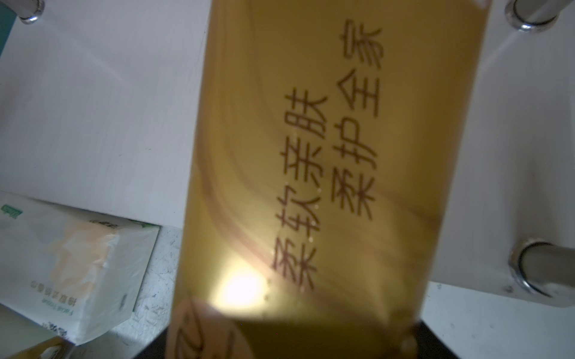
Q1. Give me the range from the camera to pixel (507, 217).
A1. 123 millimeters

Q2. In this picture, how far from the camera is pixel (98, 267)?
A2. 167 millimeters

Q3. Pixel (490, 74) closer than pixel (85, 275)?
A3. yes

Q4. Depth reading at pixel (98, 267)?
A4. 167 millimeters

Q5. the depth at pixel (83, 254)?
A5. 167 millimeters

Q6. How far away from the viewer does pixel (526, 196) sit?
A6. 123 millimeters

